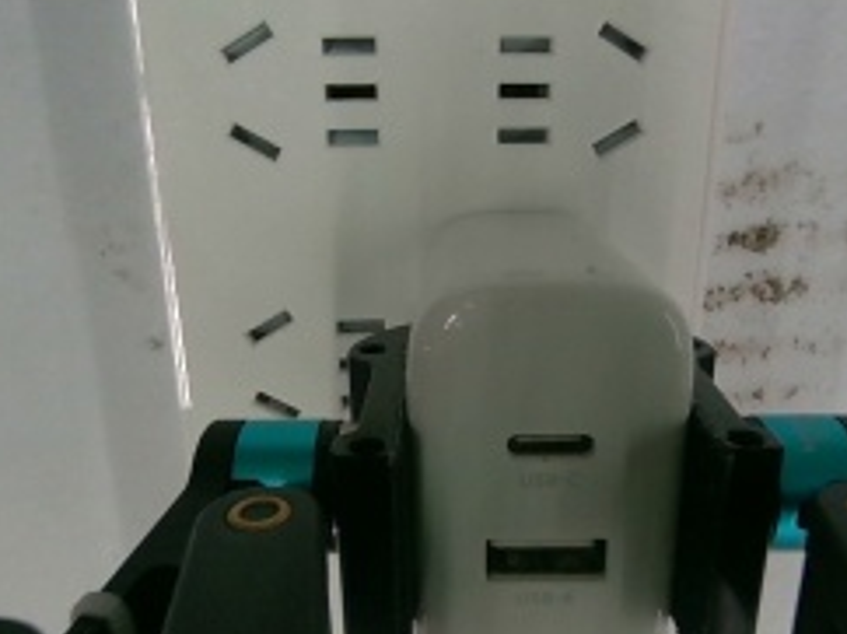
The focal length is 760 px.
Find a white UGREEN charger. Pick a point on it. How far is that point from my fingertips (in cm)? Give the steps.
Where the fingertips would meet: at (503, 386), depth ≈ 11.2 cm
White UGREEN charger: at (551, 345), depth ≈ 8.0 cm
Forward = object depth − fingertip depth = 8.0 − 11.2 = -3.2 cm
Right of the fingertips ≈ 0.2 cm
Down from the fingertips ≈ -0.6 cm
Total distance = √(forward² + right² + down²) = √((-3.2)² + 0.2² + (-0.6)²) = 3.3 cm
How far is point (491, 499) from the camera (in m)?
0.08
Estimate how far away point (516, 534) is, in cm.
8.5
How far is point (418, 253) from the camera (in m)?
0.12
